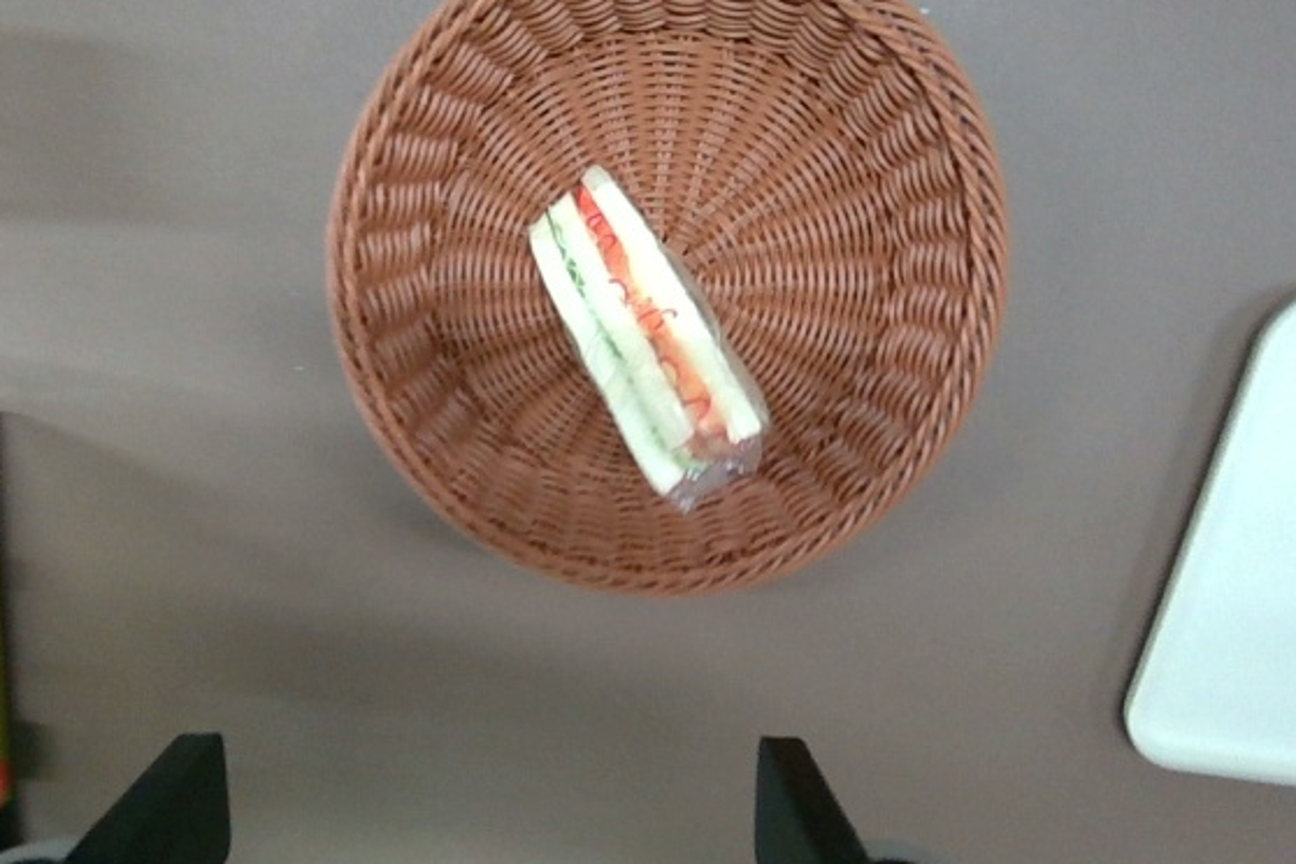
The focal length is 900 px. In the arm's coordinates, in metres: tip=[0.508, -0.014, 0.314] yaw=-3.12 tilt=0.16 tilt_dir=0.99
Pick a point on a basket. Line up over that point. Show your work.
Basket: at (841, 101)
Spot straight below the gripper: (591, 391)
Error right in the image ≈ 0.112 m
Error up in the image ≈ 0.134 m
Image right, in the arm's axes = (cos(yaw), sin(yaw)) = (cos(-3.12), sin(-3.12)) = (-1.000, -0.022)
Image up, in the arm's axes = (-sin(yaw), cos(yaw)) = (0.022, -1.000)
Move = error right × image right + error up × image up = 0.112 × (-1.000, -0.022) + 0.134 × (0.022, -1.000) = (-0.109, -0.136) m
New position = tip + move = (0.508, -0.014) + (-0.109, -0.136) = (0.399, -0.150) m
Length of the move = √((-0.109)² + (-0.136)²) = 0.174 m
Already lined up (within 0.02 m)? 0.174 ≥ 0.02, so no
